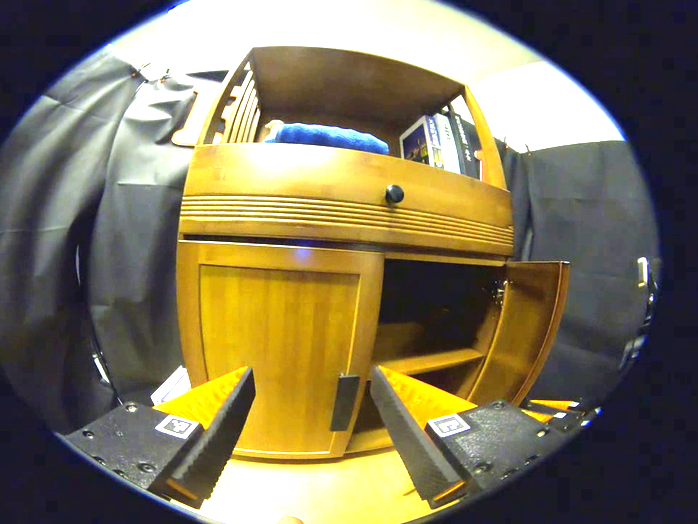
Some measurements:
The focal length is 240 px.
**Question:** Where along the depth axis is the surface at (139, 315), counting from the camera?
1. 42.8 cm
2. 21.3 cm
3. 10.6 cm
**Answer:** 1. 42.8 cm

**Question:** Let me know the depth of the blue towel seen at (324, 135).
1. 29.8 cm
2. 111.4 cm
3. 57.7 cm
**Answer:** 1. 29.8 cm

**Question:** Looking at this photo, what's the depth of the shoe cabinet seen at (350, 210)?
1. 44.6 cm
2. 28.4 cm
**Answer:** 2. 28.4 cm

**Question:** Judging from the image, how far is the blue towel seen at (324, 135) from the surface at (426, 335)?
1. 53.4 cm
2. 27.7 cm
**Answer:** 1. 53.4 cm

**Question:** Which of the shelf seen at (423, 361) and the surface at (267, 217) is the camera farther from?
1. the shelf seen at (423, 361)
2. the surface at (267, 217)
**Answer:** 1. the shelf seen at (423, 361)

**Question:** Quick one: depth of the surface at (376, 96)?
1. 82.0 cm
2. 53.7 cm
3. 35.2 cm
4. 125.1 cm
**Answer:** 2. 53.7 cm

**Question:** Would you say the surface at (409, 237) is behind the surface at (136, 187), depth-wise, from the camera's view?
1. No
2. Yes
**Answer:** 1. No

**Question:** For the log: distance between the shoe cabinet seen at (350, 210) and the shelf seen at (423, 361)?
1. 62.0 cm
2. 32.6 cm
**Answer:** 2. 32.6 cm

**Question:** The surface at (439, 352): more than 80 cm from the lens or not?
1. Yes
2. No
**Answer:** 2. No

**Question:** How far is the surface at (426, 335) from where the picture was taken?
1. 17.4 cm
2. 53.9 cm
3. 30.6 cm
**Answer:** 2. 53.9 cm

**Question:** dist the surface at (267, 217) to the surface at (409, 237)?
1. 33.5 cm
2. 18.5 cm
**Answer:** 2. 18.5 cm

